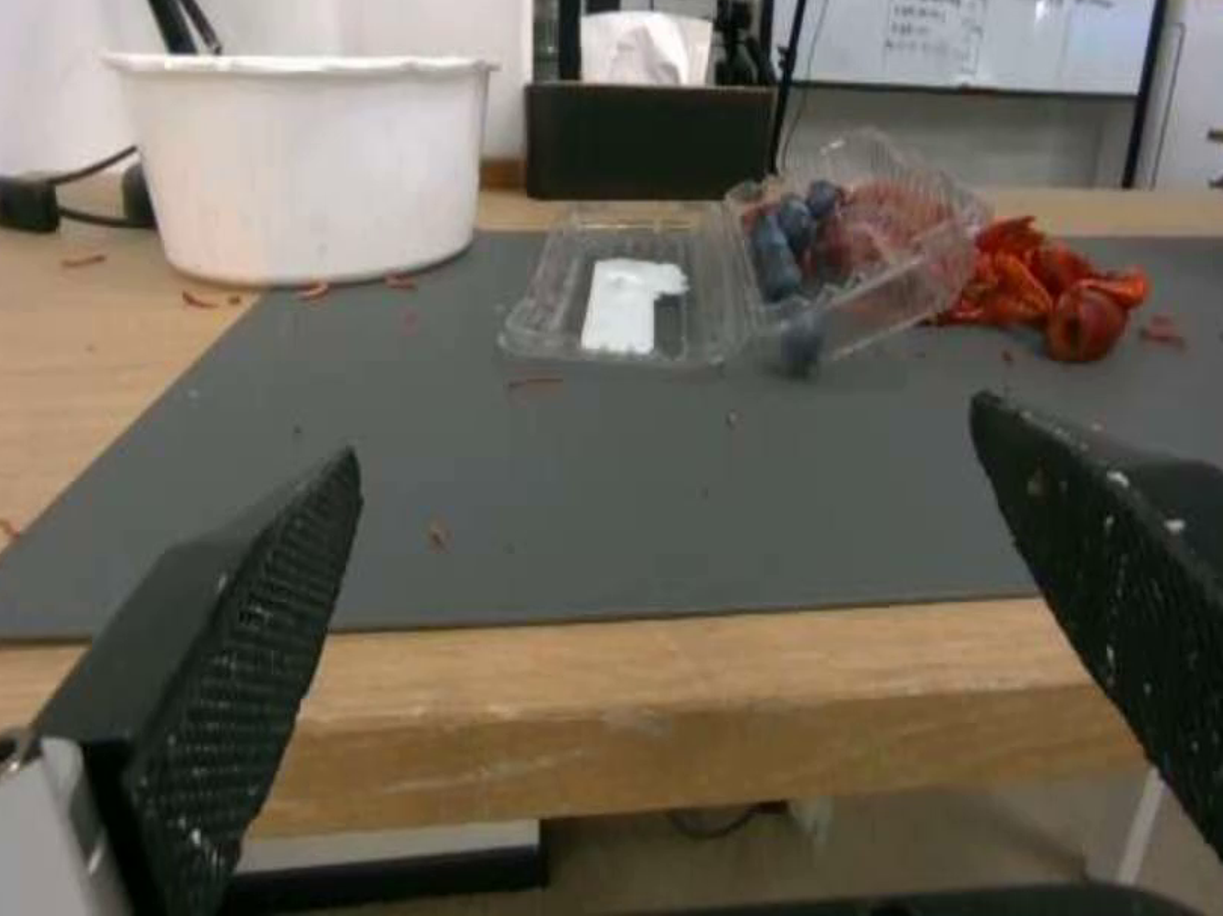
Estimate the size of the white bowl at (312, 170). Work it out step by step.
Physical size ≈ 18.5 cm
Opposite edges: (146, 169), (479, 172)
Size in pixels = √((479 - 146)² + (172 - 169)²) = 333 px
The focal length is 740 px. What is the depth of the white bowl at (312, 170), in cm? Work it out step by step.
Distance = focal length × physical size / size in pixels = 740 × 18.5 / 333 = 41.1 cm
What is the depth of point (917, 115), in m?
2.702
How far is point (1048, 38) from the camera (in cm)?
256.1
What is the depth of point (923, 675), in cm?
16.7
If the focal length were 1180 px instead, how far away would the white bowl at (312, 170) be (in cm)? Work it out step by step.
Distance = focal length × physical size / size in pixels = 1180 × 18.5 / 333 = 65.6 cm
